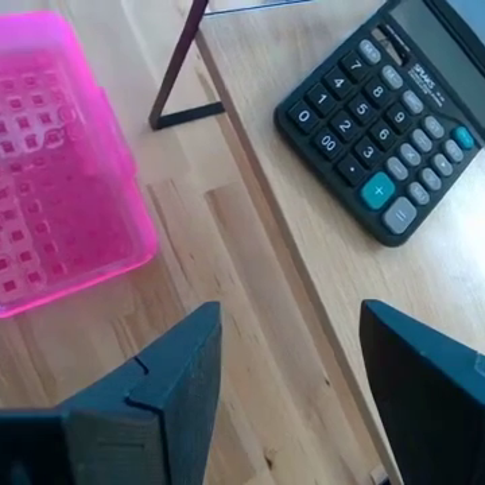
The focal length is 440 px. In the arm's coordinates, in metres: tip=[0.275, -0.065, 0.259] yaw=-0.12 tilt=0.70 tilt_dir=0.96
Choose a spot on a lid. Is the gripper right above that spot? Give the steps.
Lid: pixel (22, 156)
Spot straight below the gripper: (144, 341)
Gap right in the picture ≈ -0.106 m
Gap up in the picture ≈ 0.140 m
Picture right, in the arm's axes = (cos(yaw), sin(yaw)) = (cos(-0.12), sin(-0.12)) = (0.993, -0.120)
Picture up, in the arm's axes = (-sin(yaw), cos(yaw)) = (0.120, 0.993)
Move = gap right × picture right + gap up × picture up = -0.106 × (0.993, -0.120) + 0.140 × (0.120, 0.993) = (-0.088, 0.152) m
Goal = tip + move = (0.275, -0.065) + (-0.088, 0.152) = (0.187, 0.087) m
Distance to move = √((-0.088)² + 0.152²) = 0.176 m
Lined up (within 0.02 m)? 0.176 ≥ 0.02, so no
